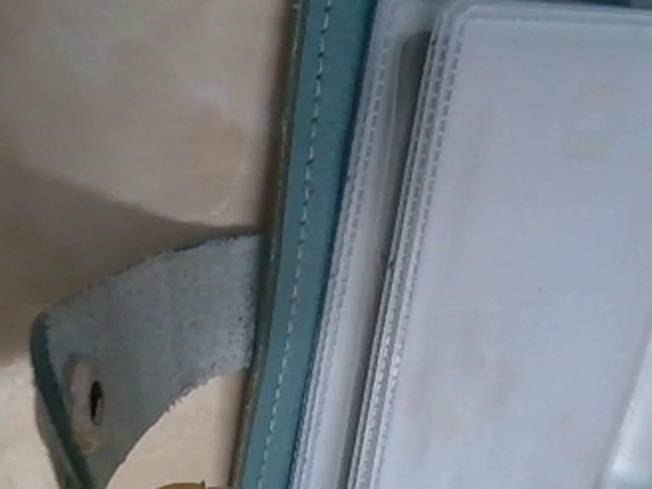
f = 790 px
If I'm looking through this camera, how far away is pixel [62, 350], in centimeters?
9.5 centimeters

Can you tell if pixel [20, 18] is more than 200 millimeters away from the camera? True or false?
false

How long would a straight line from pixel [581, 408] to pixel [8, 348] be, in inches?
4.0 inches

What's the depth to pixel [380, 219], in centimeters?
11.3 centimeters

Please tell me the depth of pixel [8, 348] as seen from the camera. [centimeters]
10.3 centimeters

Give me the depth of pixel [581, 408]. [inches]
5.8 inches

